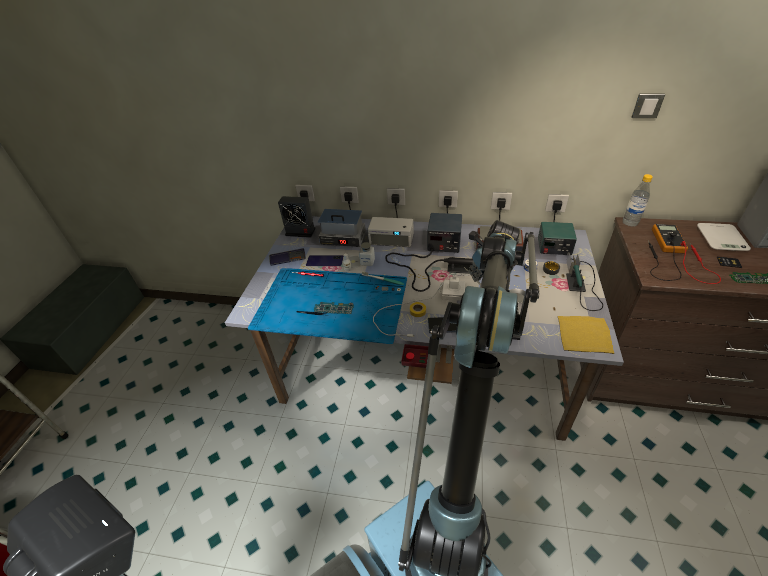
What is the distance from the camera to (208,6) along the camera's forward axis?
157.9cm

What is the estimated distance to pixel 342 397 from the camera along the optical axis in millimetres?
2149

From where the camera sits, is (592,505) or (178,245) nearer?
(592,505)

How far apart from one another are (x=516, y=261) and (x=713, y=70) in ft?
3.47

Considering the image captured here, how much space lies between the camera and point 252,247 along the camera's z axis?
2357 mm

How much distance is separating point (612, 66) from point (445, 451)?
1650mm

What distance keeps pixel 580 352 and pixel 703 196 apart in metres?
0.93

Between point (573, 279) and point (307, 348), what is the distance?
4.730ft

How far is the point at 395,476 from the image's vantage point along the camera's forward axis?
183.6 centimetres

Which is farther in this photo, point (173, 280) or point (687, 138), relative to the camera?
point (173, 280)

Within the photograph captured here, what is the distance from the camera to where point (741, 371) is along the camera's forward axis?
171.3cm

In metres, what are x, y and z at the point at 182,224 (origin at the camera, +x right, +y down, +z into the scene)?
(-1.111, -0.350, 2.336)

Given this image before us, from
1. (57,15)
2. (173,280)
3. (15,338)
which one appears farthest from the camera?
(173,280)

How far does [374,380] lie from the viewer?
7.265 ft

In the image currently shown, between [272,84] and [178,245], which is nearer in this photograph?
[272,84]

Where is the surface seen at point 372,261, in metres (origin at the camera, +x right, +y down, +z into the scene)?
(-0.049, -0.112, 1.791)

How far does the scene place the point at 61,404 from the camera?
7.282 feet

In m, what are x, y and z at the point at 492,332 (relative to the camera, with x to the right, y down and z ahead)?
(0.191, 0.078, 0.748)

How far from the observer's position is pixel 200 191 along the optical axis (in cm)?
216.2

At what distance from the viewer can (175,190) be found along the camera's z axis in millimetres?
2187

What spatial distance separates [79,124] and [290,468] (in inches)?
74.79

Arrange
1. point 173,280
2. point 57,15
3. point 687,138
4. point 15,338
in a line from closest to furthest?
point 687,138 → point 57,15 → point 15,338 → point 173,280

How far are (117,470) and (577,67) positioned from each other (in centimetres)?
252.6
